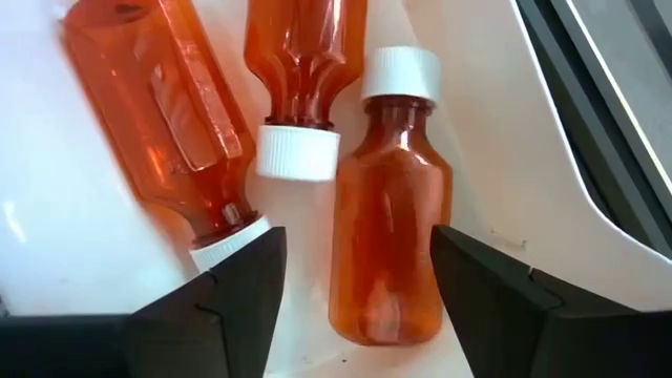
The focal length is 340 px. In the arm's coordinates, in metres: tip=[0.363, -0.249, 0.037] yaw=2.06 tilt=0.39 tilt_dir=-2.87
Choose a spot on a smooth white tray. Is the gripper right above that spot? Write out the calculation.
Smooth white tray: pixel (473, 138)
Going straight down, the gripper lands at: (366, 245)
Gap right in the image ~ 0.047 m
Gap up in the image ~ 0.039 m
Image right, in the arm's axes = (cos(yaw), sin(yaw)) = (cos(2.06), sin(2.06)) = (-0.470, 0.883)
Image up, in the arm's axes = (-sin(yaw), cos(yaw)) = (-0.883, -0.470)
Move = gap right * image right + gap up * image up = 0.047 * (-0.470, 0.883) + 0.039 * (-0.883, -0.470) = (-0.057, 0.023) m
Target = tip + move = (0.363, -0.249) + (-0.057, 0.023) = (0.306, -0.226) m
Length of the move = sqrt((-0.057)**2 + 0.023**2) = 0.061 m
Lined up (within 0.02 m)? 0.061 >= 0.02, so no
